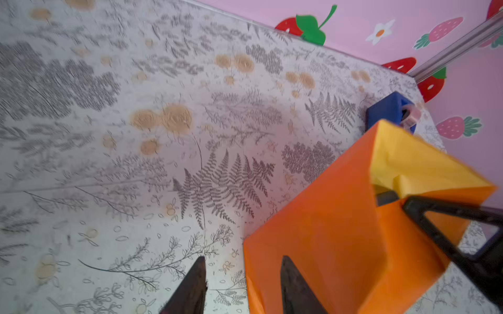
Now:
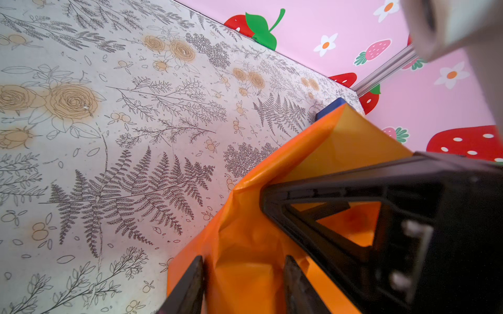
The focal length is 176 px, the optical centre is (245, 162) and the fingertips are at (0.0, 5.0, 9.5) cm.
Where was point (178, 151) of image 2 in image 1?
[247, 151]
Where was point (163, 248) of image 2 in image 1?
[242, 227]
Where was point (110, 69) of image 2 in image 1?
[196, 89]
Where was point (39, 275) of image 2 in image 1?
[174, 237]
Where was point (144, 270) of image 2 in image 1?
[231, 241]
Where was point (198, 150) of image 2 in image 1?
[262, 150]
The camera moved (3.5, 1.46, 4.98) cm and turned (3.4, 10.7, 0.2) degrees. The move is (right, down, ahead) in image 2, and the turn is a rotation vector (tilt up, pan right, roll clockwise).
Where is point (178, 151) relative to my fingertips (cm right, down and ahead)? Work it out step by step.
Same point in image 1: (247, 151)
Lens distortion: small
With the camera's turn undone = (247, 151) rotated by (-3.4, -10.7, -0.2) degrees = (214, 161)
Disparity in x = 214 - 178 = 36 px
Pixels from centre = 214 - 245 = -31 px
Depth = (focal length · move right - pixels from centre · move ahead) / disparity = (176 · 3.5 - (-31) · 4.98) / 36 = (616 - (-154.38)) / 36 = 770.38 / 36 = 21.4 cm
Right of the camera = (x - centre x) · depth / focal length = (178 - 245) · 21.4 / 176 = -8.1 cm
Down from the camera = (y - centre y) · depth / focal length = (151 - 162) · 21.4 / 176 = -1.3 cm
Offset = (right, down, depth) - fingertips = (-8.1, -1.3, 21.4) - (0.0, 5.0, 9.5) = (-8.1, -6.3, 11.9) cm
Would closing now pinch that exact spot? no
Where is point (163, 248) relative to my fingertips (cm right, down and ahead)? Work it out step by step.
Same point in image 1: (242, 227)
Lens distortion: small
With the camera's turn undone = (242, 227) rotated by (-3.4, -10.7, -0.2) degrees = (208, 241)
Disparity in x = 208 - 163 = 45 px
Pixels from centre = 208 - 245 = -37 px
Depth = (focal length · move right - pixels from centre · move ahead) / disparity = (176 · 3.5 - (-37) · 4.98) / 45 = (616 - (-184.26)) / 45 = 800.26 / 45 = 17.8 cm
Right of the camera ≈ -8.2 cm
Down from the camera ≈ 8.1 cm
Offset = (right, down, depth) - fingertips = (-8.2, 8.1, 17.8) - (0.0, 5.0, 9.5) = (-8.2, 3.1, 8.3) cm
Would closing now pinch that exact spot? no
